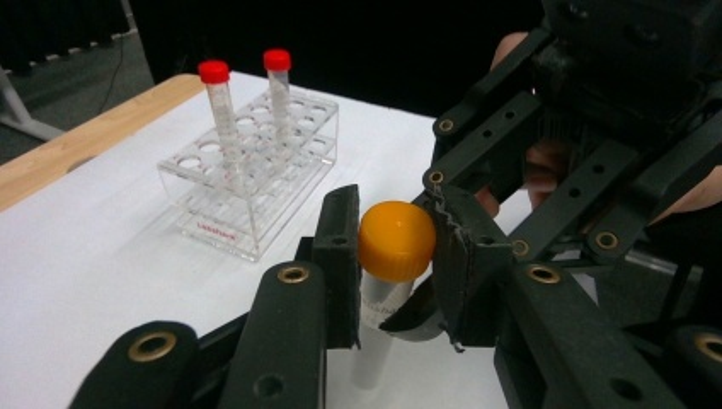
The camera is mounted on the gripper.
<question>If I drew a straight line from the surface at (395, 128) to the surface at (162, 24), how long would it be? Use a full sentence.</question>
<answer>The vector from the surface at (395, 128) to the surface at (162, 24) has a length of 118.7 centimetres.</answer>
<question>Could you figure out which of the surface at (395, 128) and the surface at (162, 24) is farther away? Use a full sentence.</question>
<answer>Comparing how far the surface at (395, 128) and the surface at (162, 24) are from the camera, the farther is the surface at (162, 24).</answer>
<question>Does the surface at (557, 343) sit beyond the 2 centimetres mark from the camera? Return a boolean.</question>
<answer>True</answer>
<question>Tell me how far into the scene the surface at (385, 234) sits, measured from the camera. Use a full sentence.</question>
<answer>From the viewpoint of this photo, the surface at (385, 234) is 8.7 centimetres away.</answer>
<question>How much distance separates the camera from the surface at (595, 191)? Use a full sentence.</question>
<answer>Measured from the camera, the surface at (595, 191) is 10.8 centimetres away.</answer>
